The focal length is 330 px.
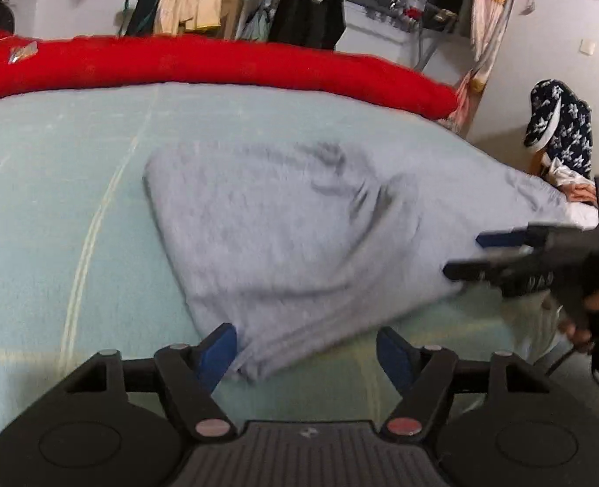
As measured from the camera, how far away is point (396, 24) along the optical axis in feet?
7.976

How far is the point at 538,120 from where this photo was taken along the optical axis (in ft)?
3.474

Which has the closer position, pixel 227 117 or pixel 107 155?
pixel 107 155

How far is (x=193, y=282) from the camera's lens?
0.509 ft

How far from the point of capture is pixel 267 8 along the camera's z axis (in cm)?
178.2

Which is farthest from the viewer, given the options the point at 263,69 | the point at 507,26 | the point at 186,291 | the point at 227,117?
the point at 507,26

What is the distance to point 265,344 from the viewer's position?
0.140m

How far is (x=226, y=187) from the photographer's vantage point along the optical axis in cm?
21.5

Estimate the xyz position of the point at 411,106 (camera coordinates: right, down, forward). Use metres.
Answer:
(0.384, -0.475, 1.006)

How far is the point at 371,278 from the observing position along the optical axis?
16.8 centimetres

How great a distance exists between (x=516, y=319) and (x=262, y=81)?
77.1 centimetres

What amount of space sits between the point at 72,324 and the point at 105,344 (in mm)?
22

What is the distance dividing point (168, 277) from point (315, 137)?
1.198ft

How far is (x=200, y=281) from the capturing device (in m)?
0.156

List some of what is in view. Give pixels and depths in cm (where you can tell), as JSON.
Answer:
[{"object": "pale green bed sheet", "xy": [50, 187]}, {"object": "dark patterned garment", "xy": [562, 122], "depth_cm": 99.8}]

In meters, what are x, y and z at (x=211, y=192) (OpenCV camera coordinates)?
(-0.058, -0.034, 0.209)

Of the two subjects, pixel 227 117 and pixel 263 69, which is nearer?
pixel 227 117

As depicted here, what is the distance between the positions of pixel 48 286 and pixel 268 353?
0.127 meters
